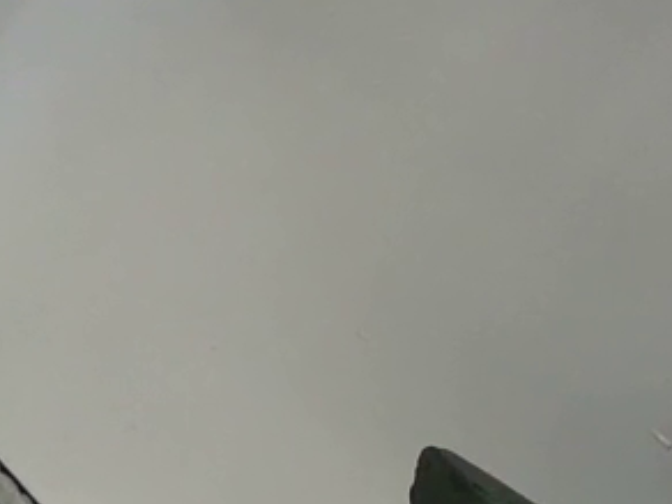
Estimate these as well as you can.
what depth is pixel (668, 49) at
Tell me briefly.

0.387 m or so.

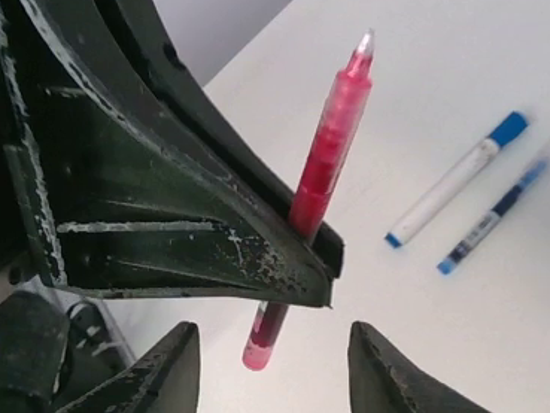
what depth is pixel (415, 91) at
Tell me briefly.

0.544 m or so.

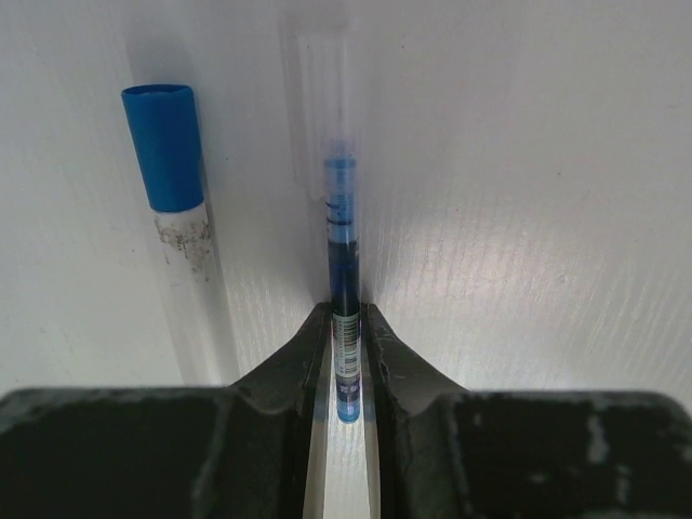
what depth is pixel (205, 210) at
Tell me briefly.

0.128 m or so.

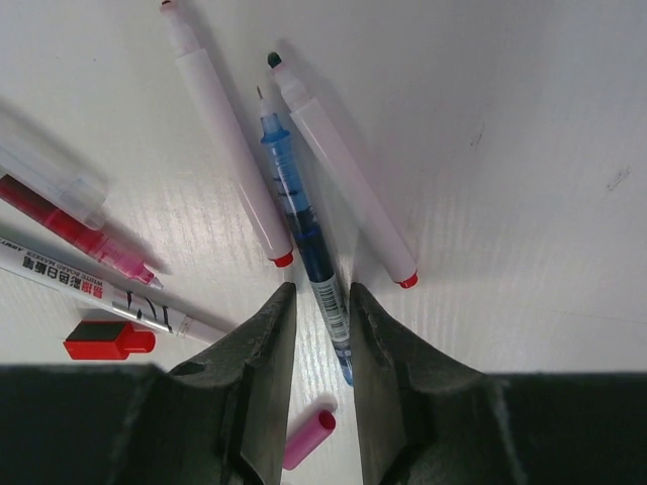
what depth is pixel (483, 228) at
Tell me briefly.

0.132 m or so.

